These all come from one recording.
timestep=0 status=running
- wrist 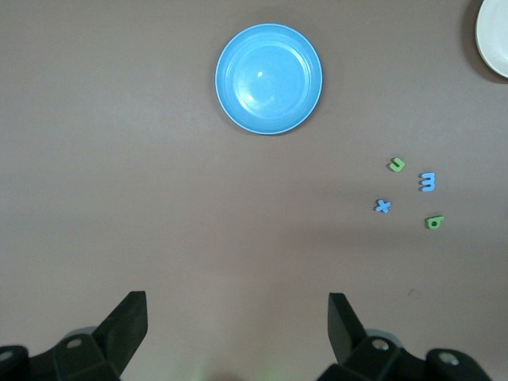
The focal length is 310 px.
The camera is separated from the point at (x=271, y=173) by 24.6 inches.
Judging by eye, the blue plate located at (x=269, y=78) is 23.2 inches from the camera.
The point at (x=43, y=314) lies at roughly 27.2 inches from the camera.
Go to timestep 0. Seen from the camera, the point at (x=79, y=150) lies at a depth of 24.8 inches.
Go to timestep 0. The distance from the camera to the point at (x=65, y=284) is 26.7 inches.
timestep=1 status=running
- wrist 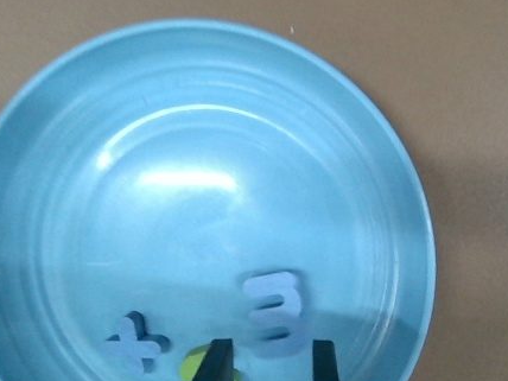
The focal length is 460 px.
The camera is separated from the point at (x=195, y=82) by 7.9 inches.
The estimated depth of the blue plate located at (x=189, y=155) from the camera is 8.3 inches.
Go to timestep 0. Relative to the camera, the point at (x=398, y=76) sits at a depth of 23.1 inches.
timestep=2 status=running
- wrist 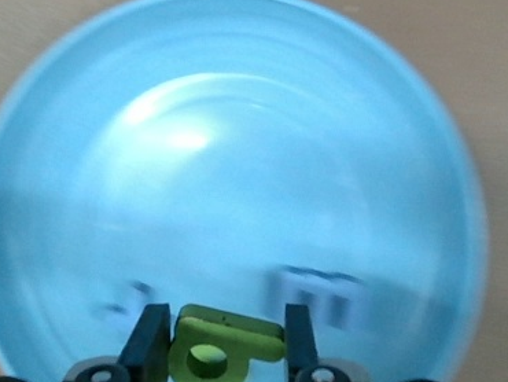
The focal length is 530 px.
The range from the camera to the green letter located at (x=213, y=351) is 6.0 inches.
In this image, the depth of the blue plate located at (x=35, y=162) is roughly 8.7 inches.
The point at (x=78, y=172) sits 8.9 inches from the camera.
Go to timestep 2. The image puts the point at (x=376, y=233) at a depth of 8.8 inches.
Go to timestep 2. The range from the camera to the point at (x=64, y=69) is 8.2 inches.
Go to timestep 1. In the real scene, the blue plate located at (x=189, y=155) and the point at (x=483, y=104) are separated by 5.2 inches, point to point.
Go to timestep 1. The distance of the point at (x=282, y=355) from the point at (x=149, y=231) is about 3.3 inches.
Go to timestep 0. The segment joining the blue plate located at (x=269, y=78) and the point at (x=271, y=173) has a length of 7.3 inches.
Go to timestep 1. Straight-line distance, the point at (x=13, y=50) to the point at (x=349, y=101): 6.2 inches.
